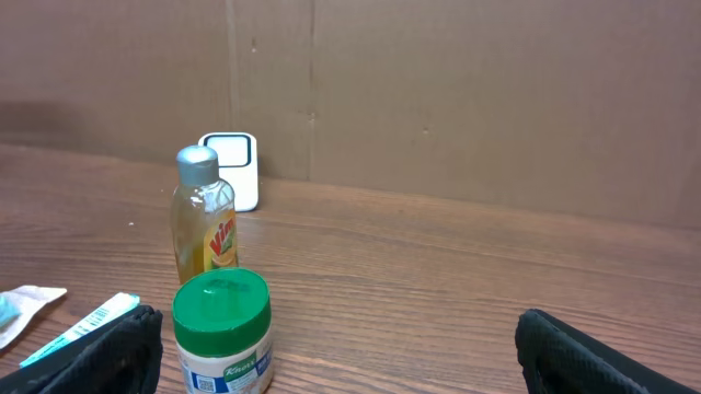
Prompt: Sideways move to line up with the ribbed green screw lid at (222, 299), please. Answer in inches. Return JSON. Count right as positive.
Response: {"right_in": -3.4}

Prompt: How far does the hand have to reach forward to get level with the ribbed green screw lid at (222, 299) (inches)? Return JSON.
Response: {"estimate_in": 4.8}

